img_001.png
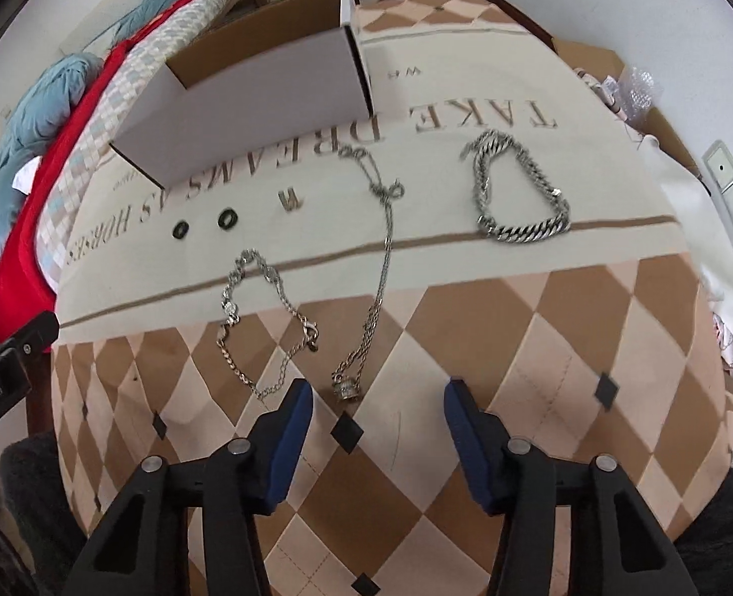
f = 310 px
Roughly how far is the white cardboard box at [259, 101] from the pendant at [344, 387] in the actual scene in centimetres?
roughly 16.7 cm
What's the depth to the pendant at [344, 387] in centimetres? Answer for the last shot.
roughly 13.3 cm
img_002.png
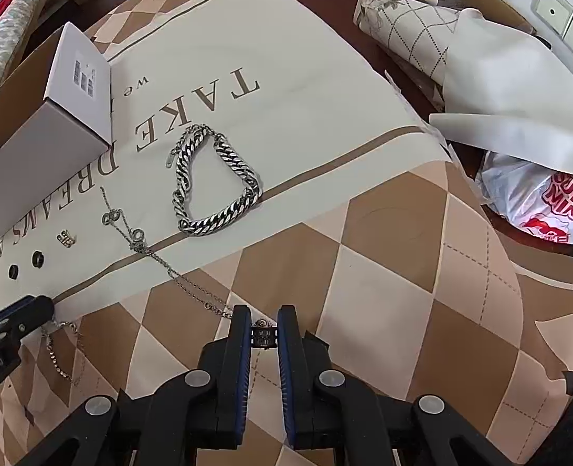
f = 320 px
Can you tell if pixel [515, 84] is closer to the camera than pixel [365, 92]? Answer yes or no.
no
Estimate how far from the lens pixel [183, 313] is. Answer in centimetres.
roughly 16.5 cm
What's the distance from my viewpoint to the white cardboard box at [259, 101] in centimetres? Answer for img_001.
roughly 15.0 cm
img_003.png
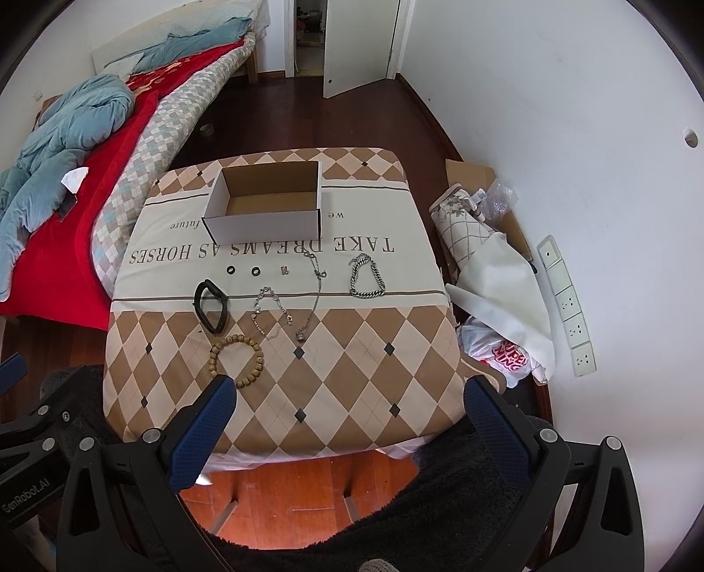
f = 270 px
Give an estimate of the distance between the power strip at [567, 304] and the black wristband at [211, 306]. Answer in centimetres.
roughly 91.2 cm
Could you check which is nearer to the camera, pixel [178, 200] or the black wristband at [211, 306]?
the black wristband at [211, 306]
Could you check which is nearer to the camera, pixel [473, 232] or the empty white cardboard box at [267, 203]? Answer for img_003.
the empty white cardboard box at [267, 203]
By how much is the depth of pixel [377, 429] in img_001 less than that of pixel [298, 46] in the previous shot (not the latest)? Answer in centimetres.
7.5 cm
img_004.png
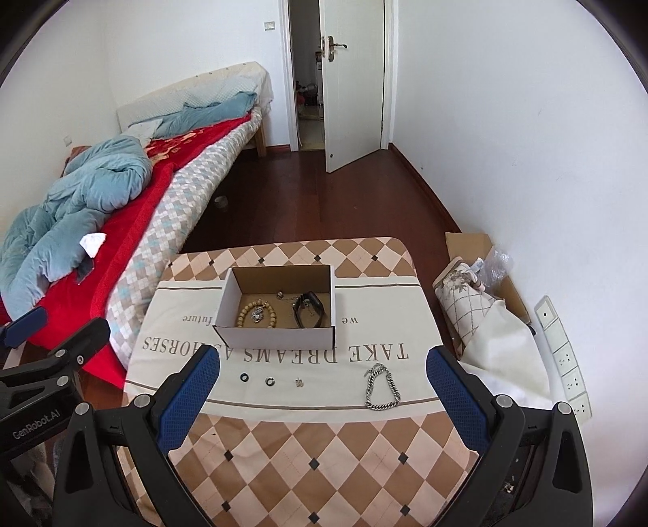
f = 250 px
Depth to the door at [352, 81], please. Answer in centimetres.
roughly 141.8 cm
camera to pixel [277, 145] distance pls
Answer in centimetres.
roughly 212.3 cm
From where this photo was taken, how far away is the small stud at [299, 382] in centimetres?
roughly 34.9 cm
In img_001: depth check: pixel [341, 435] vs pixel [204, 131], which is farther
pixel [204, 131]
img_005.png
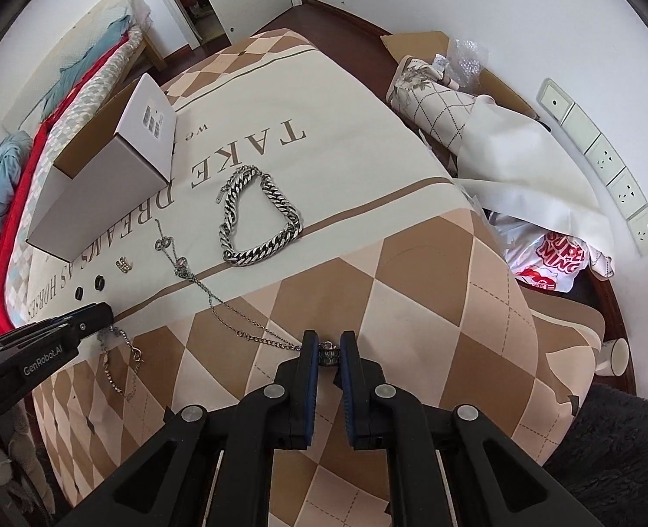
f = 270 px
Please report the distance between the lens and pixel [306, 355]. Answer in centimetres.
roughly 9.9 cm
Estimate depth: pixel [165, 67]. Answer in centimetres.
roughly 140.0 cm
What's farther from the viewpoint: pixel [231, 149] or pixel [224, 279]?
pixel [231, 149]
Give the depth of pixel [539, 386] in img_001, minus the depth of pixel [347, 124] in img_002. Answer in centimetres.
-5.8 cm
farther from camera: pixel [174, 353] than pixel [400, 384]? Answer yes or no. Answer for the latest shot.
yes
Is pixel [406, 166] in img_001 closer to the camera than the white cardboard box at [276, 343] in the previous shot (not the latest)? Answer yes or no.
yes
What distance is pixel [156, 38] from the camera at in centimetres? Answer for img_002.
roughly 24.8 cm
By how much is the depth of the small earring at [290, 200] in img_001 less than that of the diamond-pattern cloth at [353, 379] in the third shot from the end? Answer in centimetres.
17.4 cm
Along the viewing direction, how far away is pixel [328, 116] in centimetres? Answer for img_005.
roughly 18.3 cm
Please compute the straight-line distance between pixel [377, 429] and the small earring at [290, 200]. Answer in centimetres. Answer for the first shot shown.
roughly 13.0 cm
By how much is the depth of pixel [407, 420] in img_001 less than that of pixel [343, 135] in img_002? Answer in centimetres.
4.8 cm
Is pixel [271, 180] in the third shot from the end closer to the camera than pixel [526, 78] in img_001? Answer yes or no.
no
